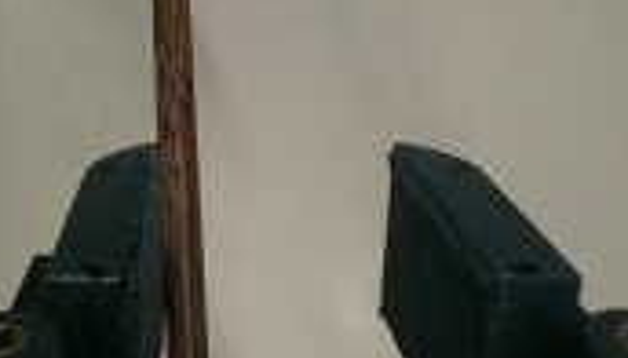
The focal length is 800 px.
[request] What's the distance to the point at (301, 5) from the camera position (millimeters)? Just the number.
[reply] 249
[request] Where along the depth axis is the point at (326, 96), counting from the camera (millimeters)? Just the number.
[reply] 238
[request] Estimate the real-world distance between the point at (136, 42) and the point at (301, 5). Give it in millimeters. Just the number.
[reply] 53
[request] How far into the scene is the point at (96, 279), counting from the camera (millimeters)? Just the number.
[reply] 72
[request] depth of the point at (516, 188)
Give it in millimeters. Just the number.
[reply] 231
